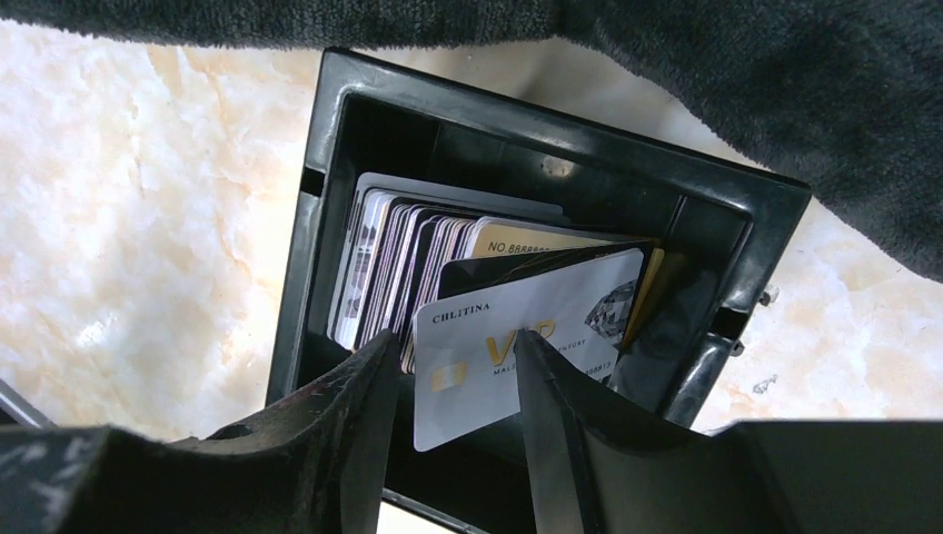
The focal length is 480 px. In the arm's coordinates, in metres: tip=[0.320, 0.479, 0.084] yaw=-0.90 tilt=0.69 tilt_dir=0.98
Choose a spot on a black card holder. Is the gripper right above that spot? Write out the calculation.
Black card holder: at (479, 155)
Where the gripper would land: (459, 336)
Offset right in the picture ≈ -0.005 m (measured in the arm's xy plane; from this camera angle, the point appears right of the landing spot)
Offset up in the picture ≈ 0.055 m
Picture right, in the arm's axes = (cos(yaw), sin(yaw)) = (cos(-0.90), sin(-0.90)) = (0.622, -0.783)
Picture up, in the arm's axes = (-sin(yaw), cos(yaw)) = (0.783, 0.622)
Move = offset right × picture right + offset up × picture up = -0.005 × (0.622, -0.783) + 0.055 × (0.783, 0.622) = (0.040, 0.038) m
Goal = tip + move = (0.320, 0.479) + (0.040, 0.038) = (0.360, 0.517) m
Length of the move = √(0.040² + 0.038²) = 0.055 m
Lined up (within 0.02 m)? 0.055 ≥ 0.02, so no
